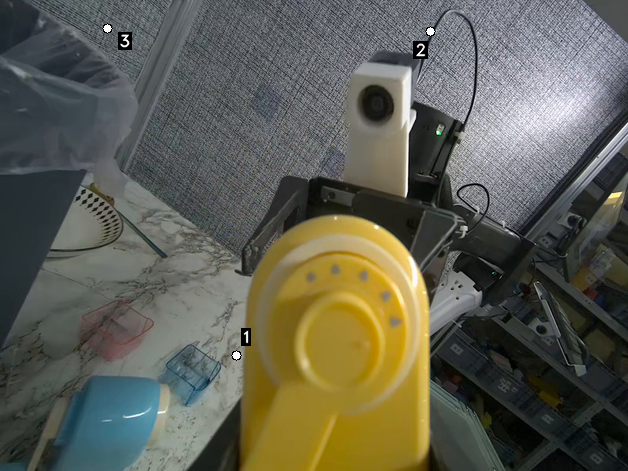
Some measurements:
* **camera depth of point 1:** 43.8 centimetres
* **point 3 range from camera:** 55.9 centimetres
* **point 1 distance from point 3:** 65.3 centimetres
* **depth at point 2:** 59.8 centimetres
